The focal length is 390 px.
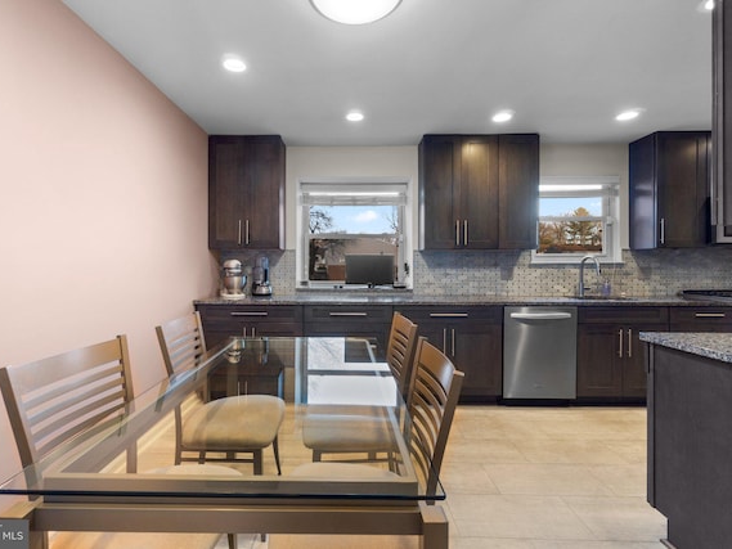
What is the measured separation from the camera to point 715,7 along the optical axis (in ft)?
4.79

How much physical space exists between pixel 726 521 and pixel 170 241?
3.32m

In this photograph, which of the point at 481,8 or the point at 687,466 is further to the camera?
the point at 481,8

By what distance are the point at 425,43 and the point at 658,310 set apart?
2.94 meters

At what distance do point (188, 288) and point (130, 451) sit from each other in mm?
2312

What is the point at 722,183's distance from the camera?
1447 mm

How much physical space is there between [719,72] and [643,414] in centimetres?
285

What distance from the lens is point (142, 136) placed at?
8.29ft

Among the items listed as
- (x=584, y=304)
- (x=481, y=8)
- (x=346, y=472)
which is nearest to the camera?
(x=346, y=472)

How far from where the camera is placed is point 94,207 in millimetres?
2049

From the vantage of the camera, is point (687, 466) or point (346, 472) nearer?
point (346, 472)

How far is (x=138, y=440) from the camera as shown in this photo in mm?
1214

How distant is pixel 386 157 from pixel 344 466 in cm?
340

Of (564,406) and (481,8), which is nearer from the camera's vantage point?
(481,8)

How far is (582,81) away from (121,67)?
2970 millimetres

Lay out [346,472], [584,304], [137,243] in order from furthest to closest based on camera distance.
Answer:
[584,304] > [137,243] > [346,472]

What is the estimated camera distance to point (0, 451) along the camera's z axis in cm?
148

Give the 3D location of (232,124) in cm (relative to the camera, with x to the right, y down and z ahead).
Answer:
(-119, -133, 341)

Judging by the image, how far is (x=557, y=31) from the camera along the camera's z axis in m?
2.14

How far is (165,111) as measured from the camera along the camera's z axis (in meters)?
2.85

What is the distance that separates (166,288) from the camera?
9.38ft

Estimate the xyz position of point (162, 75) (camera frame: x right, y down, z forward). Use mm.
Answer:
(-1349, -1321, 2537)

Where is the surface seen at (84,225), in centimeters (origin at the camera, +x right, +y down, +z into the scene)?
(-146, -25, 196)
